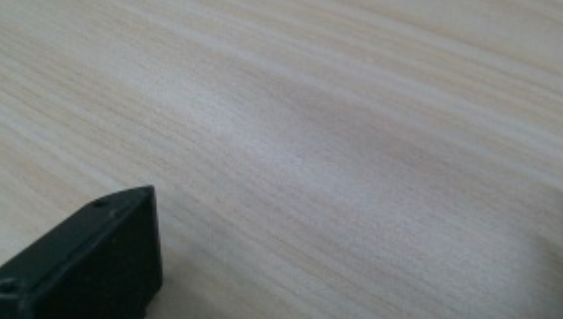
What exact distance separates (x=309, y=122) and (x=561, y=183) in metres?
0.066

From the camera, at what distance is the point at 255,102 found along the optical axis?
0.123 m

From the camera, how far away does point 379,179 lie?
10.9 cm

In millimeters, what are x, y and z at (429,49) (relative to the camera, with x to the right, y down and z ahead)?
(44, -32, 126)

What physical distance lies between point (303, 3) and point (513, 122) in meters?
0.072

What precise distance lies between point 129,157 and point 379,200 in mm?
65

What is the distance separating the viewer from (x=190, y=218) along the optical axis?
0.358ft

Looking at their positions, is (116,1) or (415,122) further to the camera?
(116,1)

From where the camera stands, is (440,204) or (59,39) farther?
(59,39)

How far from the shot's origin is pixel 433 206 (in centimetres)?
10.4

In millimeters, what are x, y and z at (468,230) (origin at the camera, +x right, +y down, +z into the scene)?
(44, 17, 101)

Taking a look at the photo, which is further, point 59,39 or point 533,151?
point 59,39

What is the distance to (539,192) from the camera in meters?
0.103

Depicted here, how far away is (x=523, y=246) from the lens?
98 mm

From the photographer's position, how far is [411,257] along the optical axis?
9.9 cm

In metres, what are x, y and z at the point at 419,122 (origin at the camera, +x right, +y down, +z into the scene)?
(0.037, -0.010, 0.115)

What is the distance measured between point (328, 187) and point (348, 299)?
0.090ft

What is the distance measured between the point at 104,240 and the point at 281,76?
0.075 m

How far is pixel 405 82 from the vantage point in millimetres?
122

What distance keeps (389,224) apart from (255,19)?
0.076m

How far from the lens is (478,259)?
9.7 cm
